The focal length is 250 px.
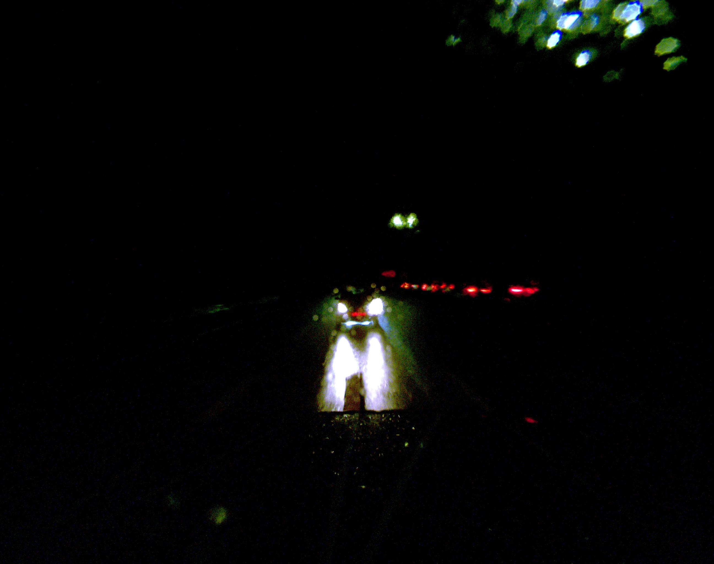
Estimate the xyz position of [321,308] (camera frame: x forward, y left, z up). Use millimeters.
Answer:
(17177, 2527, -1614)

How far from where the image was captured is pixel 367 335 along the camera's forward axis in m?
7.94

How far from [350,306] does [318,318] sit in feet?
12.4

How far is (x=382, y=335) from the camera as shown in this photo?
313 inches

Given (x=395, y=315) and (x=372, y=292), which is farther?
(x=395, y=315)

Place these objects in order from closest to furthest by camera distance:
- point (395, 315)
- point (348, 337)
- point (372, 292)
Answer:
point (348, 337)
point (372, 292)
point (395, 315)

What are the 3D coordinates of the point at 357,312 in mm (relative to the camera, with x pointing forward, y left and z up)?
(9286, 37, -1019)

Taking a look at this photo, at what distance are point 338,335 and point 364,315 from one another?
126 centimetres

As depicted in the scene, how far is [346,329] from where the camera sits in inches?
344

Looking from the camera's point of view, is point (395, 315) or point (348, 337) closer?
point (348, 337)

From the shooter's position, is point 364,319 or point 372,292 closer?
point 364,319

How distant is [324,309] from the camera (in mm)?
16722

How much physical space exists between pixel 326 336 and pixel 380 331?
180 centimetres

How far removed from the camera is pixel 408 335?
307 inches

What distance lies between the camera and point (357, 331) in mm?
9133

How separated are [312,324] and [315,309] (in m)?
5.90

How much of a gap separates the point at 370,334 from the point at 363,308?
1.09 m

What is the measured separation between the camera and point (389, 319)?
35.8 feet

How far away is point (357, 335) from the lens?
9.07 meters

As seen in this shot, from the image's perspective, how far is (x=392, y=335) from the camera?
7.90 meters

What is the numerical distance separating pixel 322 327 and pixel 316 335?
4.57 ft

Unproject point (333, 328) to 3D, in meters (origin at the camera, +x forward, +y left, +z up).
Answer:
(9.38, 0.92, -1.61)

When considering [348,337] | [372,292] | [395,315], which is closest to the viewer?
[348,337]
